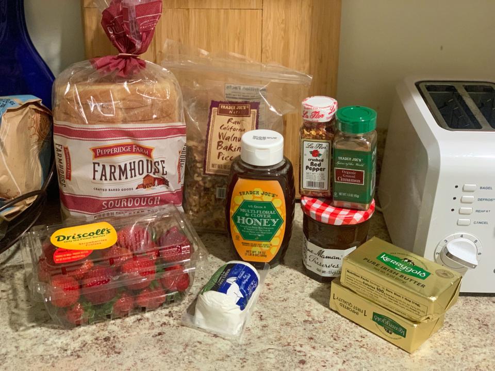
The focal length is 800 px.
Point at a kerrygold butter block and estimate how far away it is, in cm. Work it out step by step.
Location: (400, 280)
Edge pixels: (343, 260), (456, 300)
Size in the image = √((456 - 343)² + (300 - 260)²) = 120 px
Actual size ≈ 12.0 cm
Depth = focal length × actual size / size in the image = 800 × 12.0 / 120 = 80.0 cm
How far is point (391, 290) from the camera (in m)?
0.796
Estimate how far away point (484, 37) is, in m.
1.034
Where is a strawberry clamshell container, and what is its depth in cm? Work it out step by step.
Location: (112, 265)
Edge pixels: (27, 277), (205, 250)
Size in the image = √((205 - 27)² + (277 - 250)²) = 180 px
Actual size ≈ 18.8 cm
Depth = focal length × actual size / size in the image = 800 × 18.8 / 180 = 83.6 cm
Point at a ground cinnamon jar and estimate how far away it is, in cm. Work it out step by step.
Location: (354, 157)
Edge pixels: (352, 207), (356, 105)
Size in the image = √((356 - 352)² + (207 - 105)²) = 102 px
Actual size ≈ 10.8 cm
Depth = focal length × actual size / size in the image = 800 × 10.8 / 102 = 84.7 cm
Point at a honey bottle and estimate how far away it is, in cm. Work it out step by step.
Location: (260, 199)
Edge pixels: (259, 267), (261, 129)
Size in the image = √((261 - 259)² + (267 - 129)²) = 138 px
Actual size ≈ 15.3 cm
Depth = focal length × actual size / size in the image = 800 × 15.3 / 138 = 88.7 cm
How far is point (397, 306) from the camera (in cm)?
79.6
